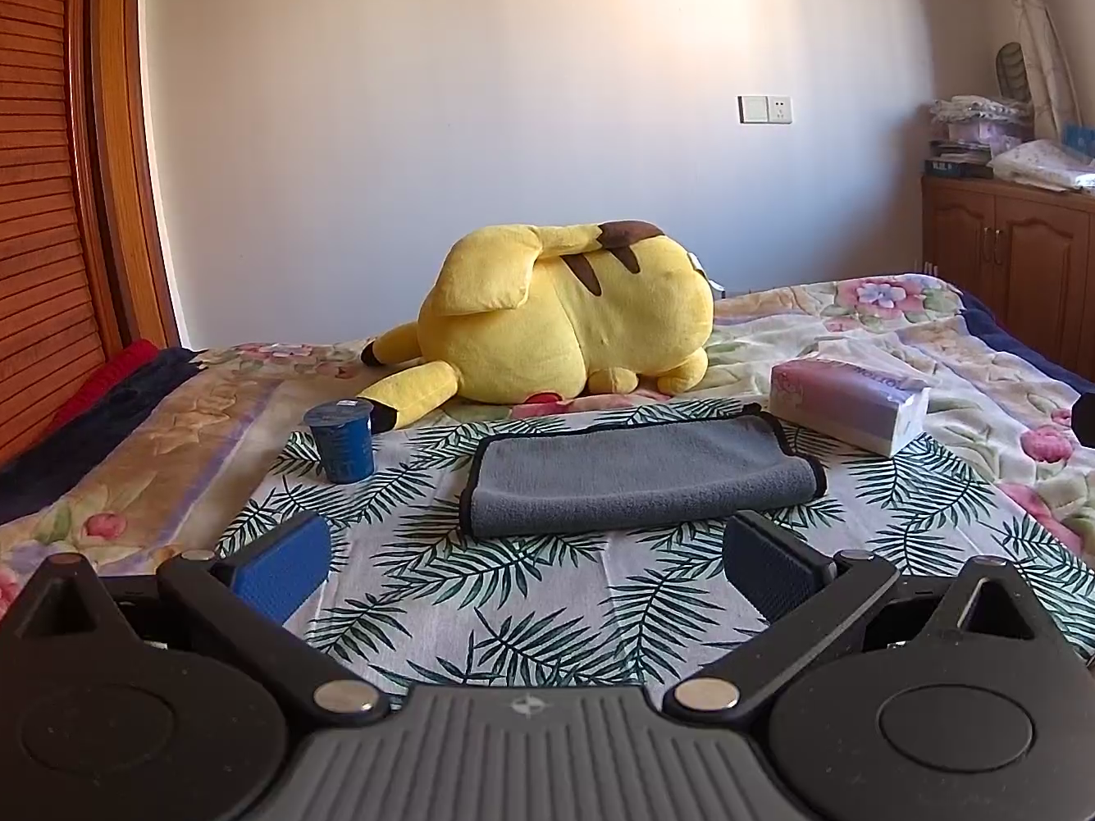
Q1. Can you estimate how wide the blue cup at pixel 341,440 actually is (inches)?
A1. around 2.1 inches

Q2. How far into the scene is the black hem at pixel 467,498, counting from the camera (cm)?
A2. around 45.7 centimeters

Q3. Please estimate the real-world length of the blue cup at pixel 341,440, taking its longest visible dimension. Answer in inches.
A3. around 3.1 inches

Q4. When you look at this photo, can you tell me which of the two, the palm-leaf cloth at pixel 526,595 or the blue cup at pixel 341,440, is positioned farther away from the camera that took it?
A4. the blue cup

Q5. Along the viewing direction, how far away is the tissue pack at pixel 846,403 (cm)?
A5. around 52.4 centimeters

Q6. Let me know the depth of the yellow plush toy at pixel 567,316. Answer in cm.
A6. around 74.2 centimeters

